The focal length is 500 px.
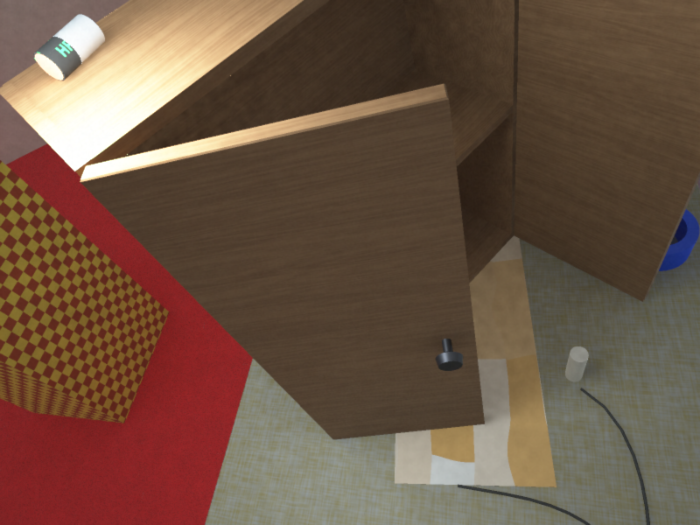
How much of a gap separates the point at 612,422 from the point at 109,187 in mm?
702

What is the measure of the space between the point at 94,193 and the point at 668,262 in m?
0.814

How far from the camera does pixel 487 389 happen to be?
2.524 feet

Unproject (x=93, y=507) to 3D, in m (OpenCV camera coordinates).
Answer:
(-0.831, 0.791, 1.618)

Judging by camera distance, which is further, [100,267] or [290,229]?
[100,267]

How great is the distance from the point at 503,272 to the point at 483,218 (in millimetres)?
116

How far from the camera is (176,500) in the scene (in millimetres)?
1563

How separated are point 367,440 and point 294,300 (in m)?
0.417

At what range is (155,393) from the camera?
71.00 inches

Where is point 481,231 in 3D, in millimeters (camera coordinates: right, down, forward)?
(243, -57, 923)

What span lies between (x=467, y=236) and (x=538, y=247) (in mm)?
124

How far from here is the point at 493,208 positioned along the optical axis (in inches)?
34.83

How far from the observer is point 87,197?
8.451 feet

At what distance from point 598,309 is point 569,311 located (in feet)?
0.145

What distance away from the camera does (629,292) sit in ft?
2.593

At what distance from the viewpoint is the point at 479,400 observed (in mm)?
657

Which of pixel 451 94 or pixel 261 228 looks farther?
pixel 451 94

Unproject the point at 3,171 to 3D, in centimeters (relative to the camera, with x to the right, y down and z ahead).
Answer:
(-92.6, -24.5, 133.9)

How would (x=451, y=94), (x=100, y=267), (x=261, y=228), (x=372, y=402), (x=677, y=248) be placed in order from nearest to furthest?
(x=261, y=228) < (x=372, y=402) < (x=451, y=94) < (x=677, y=248) < (x=100, y=267)

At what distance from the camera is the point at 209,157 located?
0.303m

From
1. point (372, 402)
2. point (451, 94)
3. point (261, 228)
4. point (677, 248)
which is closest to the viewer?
point (261, 228)

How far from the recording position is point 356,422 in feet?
2.348

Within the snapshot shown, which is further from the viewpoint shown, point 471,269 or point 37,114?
point 471,269
